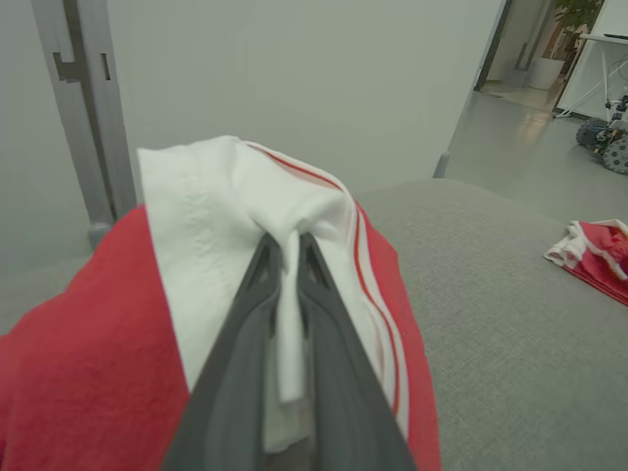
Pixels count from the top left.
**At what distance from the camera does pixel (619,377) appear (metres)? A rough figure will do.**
0.26 metres

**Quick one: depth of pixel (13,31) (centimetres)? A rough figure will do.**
32 centimetres

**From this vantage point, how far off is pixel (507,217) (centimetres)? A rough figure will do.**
48 centimetres

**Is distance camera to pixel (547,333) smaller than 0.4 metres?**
yes

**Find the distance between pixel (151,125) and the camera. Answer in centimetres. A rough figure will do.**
47 centimetres

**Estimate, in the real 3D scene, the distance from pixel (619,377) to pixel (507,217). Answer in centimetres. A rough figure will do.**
26 centimetres

